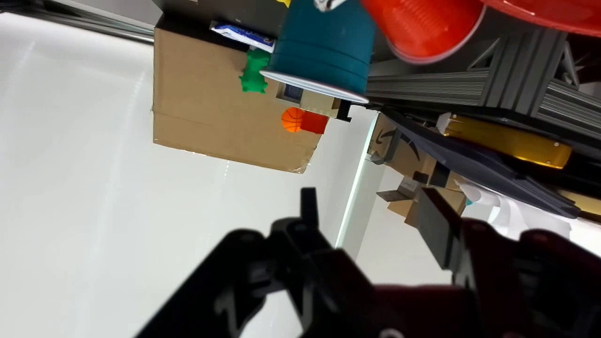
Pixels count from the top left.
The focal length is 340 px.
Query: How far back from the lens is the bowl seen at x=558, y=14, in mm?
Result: 196mm
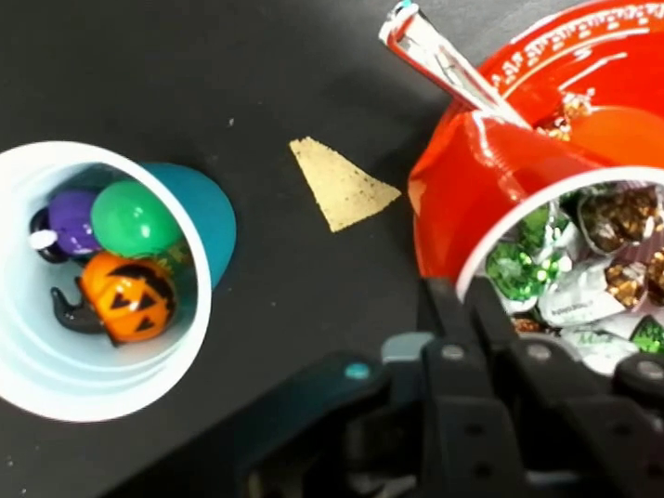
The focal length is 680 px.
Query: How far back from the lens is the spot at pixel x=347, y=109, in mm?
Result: 332mm
